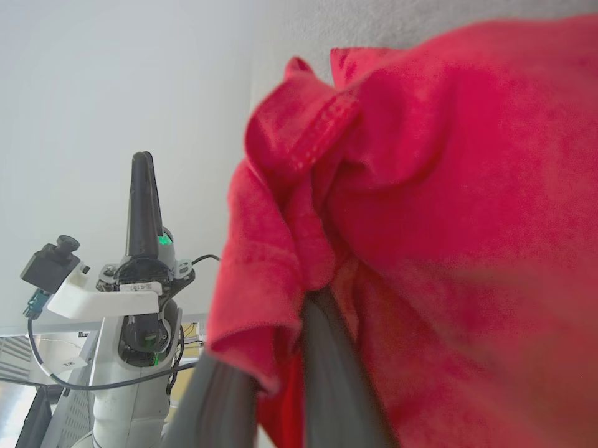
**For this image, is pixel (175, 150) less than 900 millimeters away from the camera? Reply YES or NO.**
YES

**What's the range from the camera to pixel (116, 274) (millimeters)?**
~229 millimeters

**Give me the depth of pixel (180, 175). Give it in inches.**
~25.4 inches

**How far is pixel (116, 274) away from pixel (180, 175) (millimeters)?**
~456 millimeters

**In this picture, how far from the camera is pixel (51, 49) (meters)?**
~0.496 meters

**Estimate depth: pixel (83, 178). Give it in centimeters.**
~58.2 centimeters

